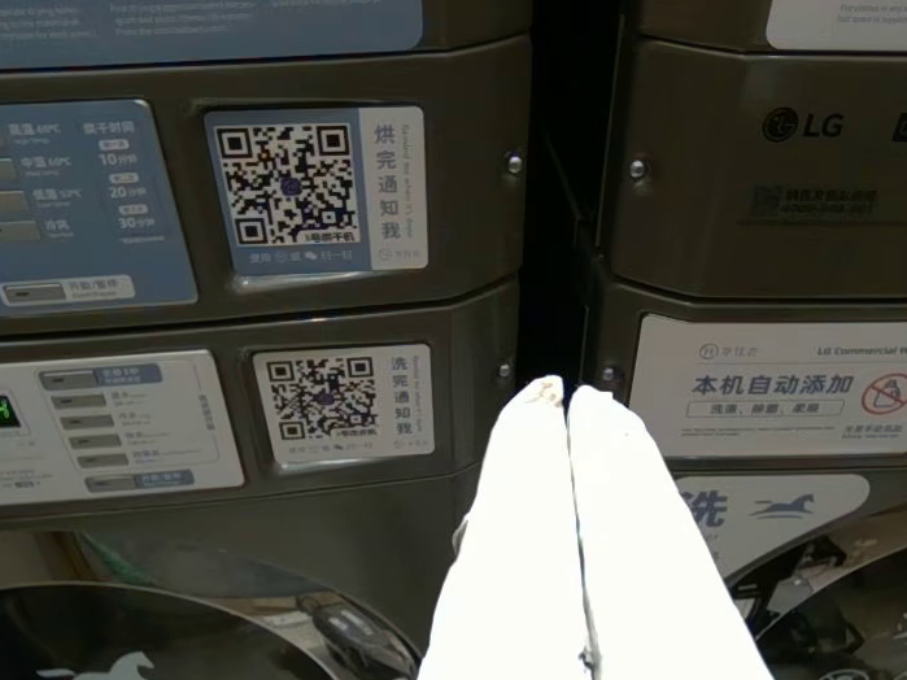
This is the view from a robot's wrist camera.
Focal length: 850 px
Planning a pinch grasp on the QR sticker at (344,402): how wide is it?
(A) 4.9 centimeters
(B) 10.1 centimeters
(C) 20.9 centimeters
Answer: B
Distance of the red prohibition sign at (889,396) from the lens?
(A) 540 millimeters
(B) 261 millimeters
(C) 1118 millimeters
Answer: A
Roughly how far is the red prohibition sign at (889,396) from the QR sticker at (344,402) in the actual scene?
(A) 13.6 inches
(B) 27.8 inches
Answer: A
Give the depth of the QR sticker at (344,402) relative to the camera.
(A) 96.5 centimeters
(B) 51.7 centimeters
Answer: B
